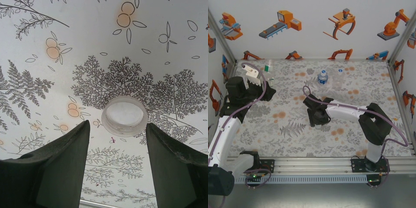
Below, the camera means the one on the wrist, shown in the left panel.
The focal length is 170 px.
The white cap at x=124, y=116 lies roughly 1.8 centimetres from the fingertips.
